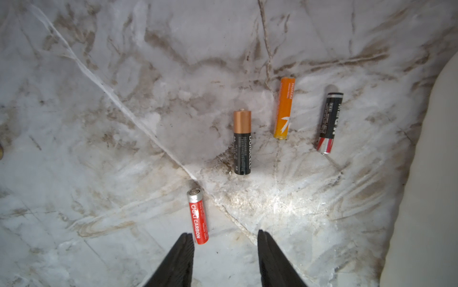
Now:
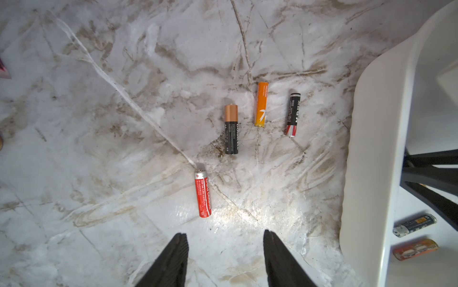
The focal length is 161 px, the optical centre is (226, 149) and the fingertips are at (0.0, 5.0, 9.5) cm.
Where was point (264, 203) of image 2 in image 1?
[282, 231]
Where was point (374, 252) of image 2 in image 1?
out of view
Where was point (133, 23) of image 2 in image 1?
[115, 2]
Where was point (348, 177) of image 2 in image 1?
[404, 208]
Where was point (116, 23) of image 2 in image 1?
[96, 4]
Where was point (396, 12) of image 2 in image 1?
out of view
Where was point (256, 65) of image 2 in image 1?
[279, 51]
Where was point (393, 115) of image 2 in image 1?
out of view
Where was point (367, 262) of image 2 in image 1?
out of view
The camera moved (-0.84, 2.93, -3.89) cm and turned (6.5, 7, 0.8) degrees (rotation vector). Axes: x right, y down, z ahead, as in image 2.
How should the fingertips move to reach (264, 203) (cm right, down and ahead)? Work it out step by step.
Match in image 1: (282, 231)
Lens distortion: small
With the camera's turn undone = (282, 231) rotated by (-6.5, -7, -0.8) degrees = (265, 251)
Disparity in y = 251 − 203 = 48 px
Pixels from centre = 251 − 149 = 102 px
Depth = (focal length × move down − pixels from centre × move ahead) / disparity = (161 × 2.93 − 102 × (-3.89)) / 48 = (471.73 − (-396.78)) / 48 = 868.51 / 48 = 18.1 cm
Right of the camera ≈ 4.2 cm
Down from the camera ≈ 5.7 cm
Offset = (right, down, depth) − fingertips = (4.2, 5.7, 18.1) − (0.0, 5.0, 9.5) = (4.2, 0.7, 8.6) cm
If I closed now, would that point be between the fingertips? no
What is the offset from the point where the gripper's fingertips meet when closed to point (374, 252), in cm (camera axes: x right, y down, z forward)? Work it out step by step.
Match in image 1: out of view, so can't triangulate
Depth ≈ 13.4 cm
Right of the camera ≈ 12.4 cm
Down from the camera ≈ 8.0 cm
Offset = (right, down, depth) − fingertips = (12.4, 8.0, 13.4) − (0.0, 5.0, 9.5) = (12.4, 3.0, 3.9) cm
If I closed now, would that point be between the fingertips? no
